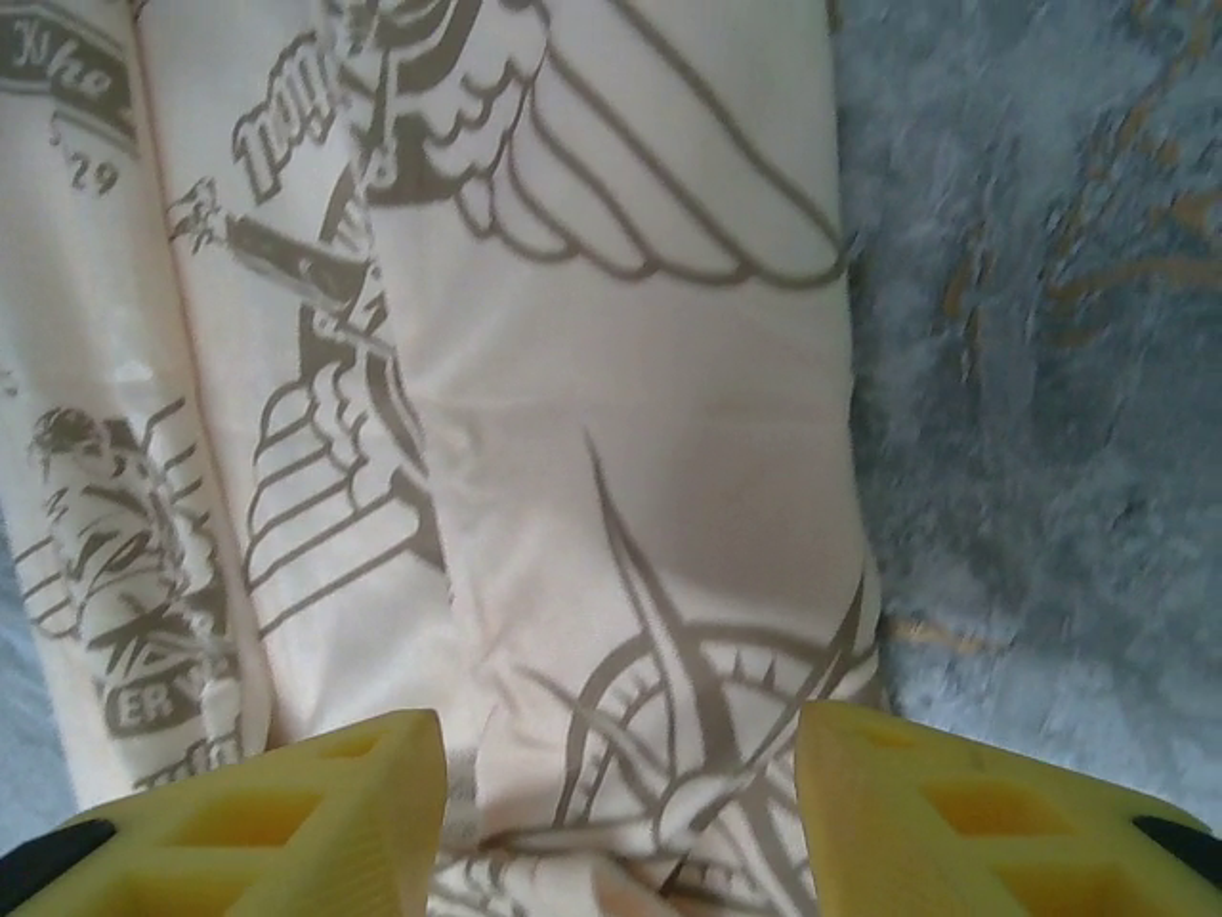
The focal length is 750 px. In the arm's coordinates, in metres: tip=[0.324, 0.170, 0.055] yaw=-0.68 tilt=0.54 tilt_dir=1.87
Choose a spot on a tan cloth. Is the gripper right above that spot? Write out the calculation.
Tan cloth: at (461, 405)
Spot straight below the gripper: (709, 646)
Offset right in the picture ≈ -0.043 m
Offset up in the picture ≈ 0.040 m
Picture right, in the arm's axes = (cos(yaw), sin(yaw)) = (cos(-0.68), sin(-0.68)) = (0.778, -0.629)
Picture up, in the arm's axes = (-sin(yaw), cos(yaw)) = (0.629, 0.778)
Move = offset right * picture right + offset up * picture up = -0.043 * (0.778, -0.629) + 0.040 * (0.629, 0.778) = (-0.008, 0.058) m
New position = tip + move = (0.324, 0.170) + (-0.008, 0.058) = (0.316, 0.228) m
Distance to move = sqrt((-0.008)^2 + 0.058^2) = 0.059 m
Lined up (within 0.02 m)? 0.059 >= 0.02, so no
